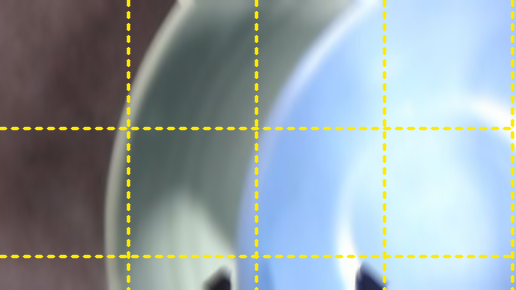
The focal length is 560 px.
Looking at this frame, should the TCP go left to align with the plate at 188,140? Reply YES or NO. YES.
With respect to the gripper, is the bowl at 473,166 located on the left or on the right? Right.
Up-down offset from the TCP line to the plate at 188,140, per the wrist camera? Up by 2.1 cm.
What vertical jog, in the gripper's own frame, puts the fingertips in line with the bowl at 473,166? Up by 0.7 cm.
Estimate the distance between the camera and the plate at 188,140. 15.1 cm.
